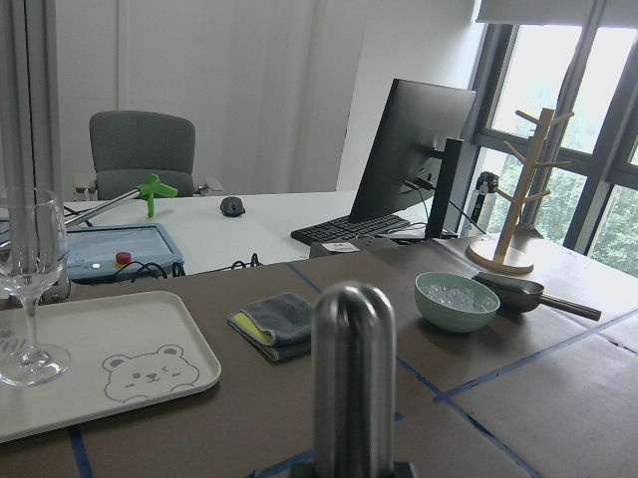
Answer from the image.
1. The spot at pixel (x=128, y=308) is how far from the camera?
Approx. 650 millimeters
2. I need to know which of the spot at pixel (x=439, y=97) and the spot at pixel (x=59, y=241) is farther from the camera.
The spot at pixel (x=439, y=97)
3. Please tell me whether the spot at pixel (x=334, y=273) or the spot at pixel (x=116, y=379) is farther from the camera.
The spot at pixel (x=334, y=273)
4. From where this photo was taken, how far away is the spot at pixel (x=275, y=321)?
Approx. 653 millimeters
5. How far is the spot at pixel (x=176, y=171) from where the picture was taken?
Approx. 2131 millimeters
